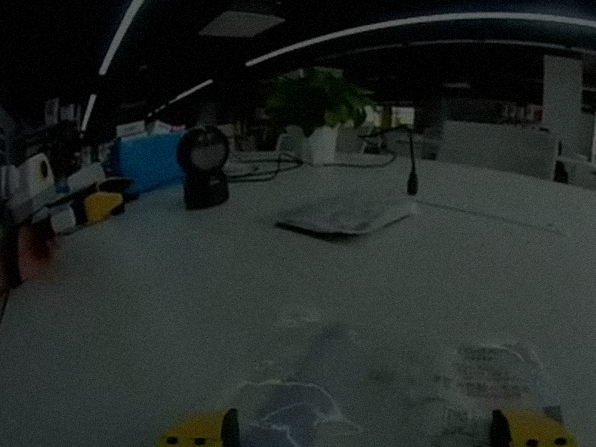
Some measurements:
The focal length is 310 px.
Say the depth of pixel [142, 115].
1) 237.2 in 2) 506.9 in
1) 237.2 in
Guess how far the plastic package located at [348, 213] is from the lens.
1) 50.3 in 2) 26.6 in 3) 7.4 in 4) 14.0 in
4) 14.0 in
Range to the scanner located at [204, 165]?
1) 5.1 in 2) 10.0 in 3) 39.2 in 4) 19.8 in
4) 19.8 in
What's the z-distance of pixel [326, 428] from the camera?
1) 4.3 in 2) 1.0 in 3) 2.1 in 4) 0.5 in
1) 4.3 in
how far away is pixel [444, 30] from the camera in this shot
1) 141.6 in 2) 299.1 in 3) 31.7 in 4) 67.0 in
1) 141.6 in
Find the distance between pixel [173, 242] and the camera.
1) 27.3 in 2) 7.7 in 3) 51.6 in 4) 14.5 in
4) 14.5 in
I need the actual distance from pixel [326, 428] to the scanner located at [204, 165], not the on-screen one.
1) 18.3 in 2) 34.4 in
1) 18.3 in
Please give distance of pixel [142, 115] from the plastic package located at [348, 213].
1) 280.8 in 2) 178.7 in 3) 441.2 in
1) 280.8 in
